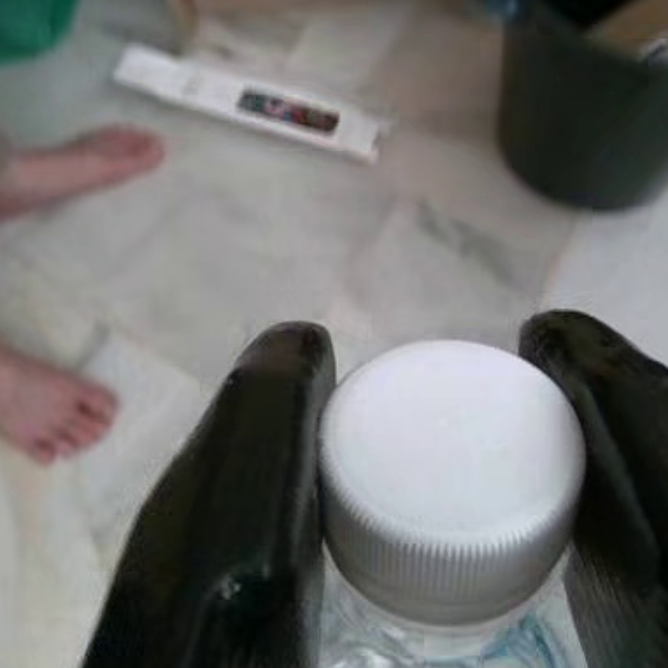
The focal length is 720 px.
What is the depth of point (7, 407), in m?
0.742
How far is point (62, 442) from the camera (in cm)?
73.9
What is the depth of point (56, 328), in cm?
81.7
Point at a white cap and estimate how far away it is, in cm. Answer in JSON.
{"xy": [451, 444], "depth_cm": 7.6}
